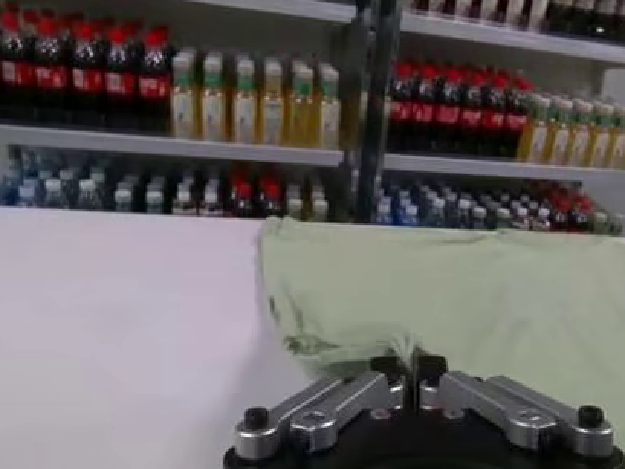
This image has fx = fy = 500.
The scene depth at the point at column 202, row 225 is 2.0 ft.
distance from the point at column 8, row 63 to the point at column 90, row 170 is roughly 1.0 ft
The picture puts the point at column 327, row 103 at a depth of 4.3 ft.
Of the point at column 284, row 271 and the point at column 506, row 48, the camera is closer to the point at column 284, row 271.
Seen from the camera, the point at column 8, row 63 lies at a depth of 3.9 ft.
The depth of the point at column 90, row 170 is 4.7 ft.
